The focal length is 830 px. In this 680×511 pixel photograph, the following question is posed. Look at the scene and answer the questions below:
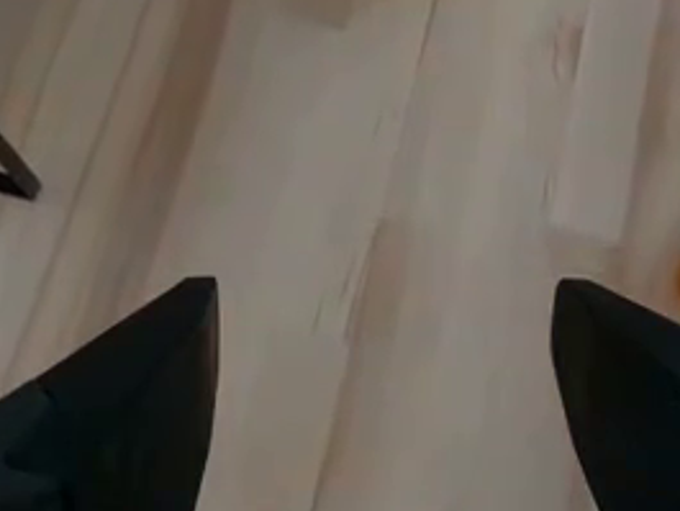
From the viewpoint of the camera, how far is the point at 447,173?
0.470m

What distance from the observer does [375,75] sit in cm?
47.7

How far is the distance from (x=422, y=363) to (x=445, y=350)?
1.4cm

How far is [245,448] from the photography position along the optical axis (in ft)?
1.413

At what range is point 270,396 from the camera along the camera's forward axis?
437 millimetres

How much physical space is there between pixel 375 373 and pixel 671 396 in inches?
14.48

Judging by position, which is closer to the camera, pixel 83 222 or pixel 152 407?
pixel 152 407

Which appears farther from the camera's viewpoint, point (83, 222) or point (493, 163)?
point (493, 163)

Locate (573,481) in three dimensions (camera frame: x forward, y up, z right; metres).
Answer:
(0.444, -0.116, 0.121)

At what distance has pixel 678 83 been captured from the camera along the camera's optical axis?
0.495m

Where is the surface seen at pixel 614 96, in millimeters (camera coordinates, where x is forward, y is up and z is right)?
(490, 95, 163)

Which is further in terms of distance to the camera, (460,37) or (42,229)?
(460,37)

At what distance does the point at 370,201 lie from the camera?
46.2 cm

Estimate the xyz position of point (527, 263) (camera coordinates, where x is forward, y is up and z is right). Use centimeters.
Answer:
(46.5, -0.4, 10.3)

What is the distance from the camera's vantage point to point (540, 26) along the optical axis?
49.4 centimetres

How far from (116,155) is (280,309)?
124 millimetres

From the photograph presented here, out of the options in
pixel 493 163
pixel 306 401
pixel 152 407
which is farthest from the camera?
pixel 493 163

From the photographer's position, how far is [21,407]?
70 millimetres

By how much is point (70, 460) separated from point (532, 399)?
41.1 centimetres

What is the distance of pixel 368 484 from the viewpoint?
43.4cm

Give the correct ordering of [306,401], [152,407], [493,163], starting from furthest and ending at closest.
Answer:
[493,163]
[306,401]
[152,407]

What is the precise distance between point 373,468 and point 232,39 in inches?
9.81
